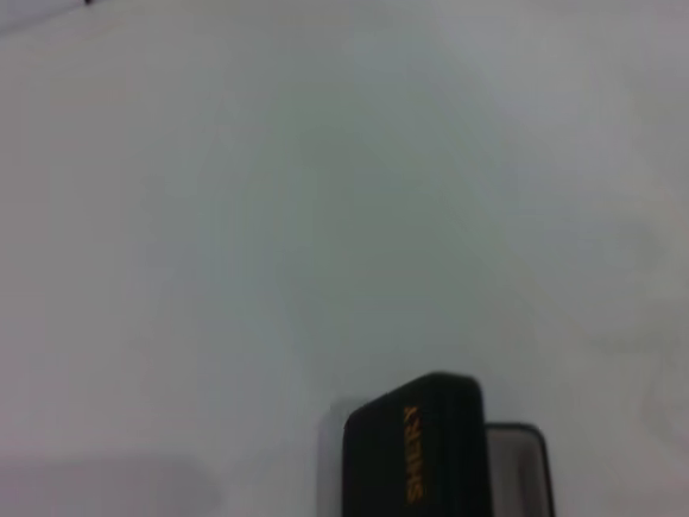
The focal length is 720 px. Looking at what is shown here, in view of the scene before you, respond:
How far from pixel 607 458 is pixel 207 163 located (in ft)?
0.702

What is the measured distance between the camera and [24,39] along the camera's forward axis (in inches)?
14.23

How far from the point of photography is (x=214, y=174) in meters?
0.338

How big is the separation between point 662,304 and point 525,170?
8.8cm

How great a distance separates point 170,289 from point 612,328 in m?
0.187

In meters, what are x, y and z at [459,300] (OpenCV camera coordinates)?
(0.049, 0.018, 0.310)

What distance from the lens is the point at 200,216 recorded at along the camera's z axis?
0.323 metres

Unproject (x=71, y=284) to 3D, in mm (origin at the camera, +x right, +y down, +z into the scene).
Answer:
(-112, 11, 300)

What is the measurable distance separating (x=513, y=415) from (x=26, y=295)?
20.1cm

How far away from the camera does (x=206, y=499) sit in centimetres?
26.3

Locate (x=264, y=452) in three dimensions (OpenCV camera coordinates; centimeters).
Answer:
(-3.0, 7.3, 27.2)

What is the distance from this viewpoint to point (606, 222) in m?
0.336

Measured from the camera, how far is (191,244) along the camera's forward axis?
31.5cm

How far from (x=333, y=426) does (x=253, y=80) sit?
0.185 metres

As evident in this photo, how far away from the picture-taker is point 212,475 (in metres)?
0.267

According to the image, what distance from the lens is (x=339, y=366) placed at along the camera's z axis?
29.0 cm

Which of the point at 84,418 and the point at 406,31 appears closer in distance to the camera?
the point at 84,418

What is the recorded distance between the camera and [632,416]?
0.289 m

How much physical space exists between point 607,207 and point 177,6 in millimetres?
240
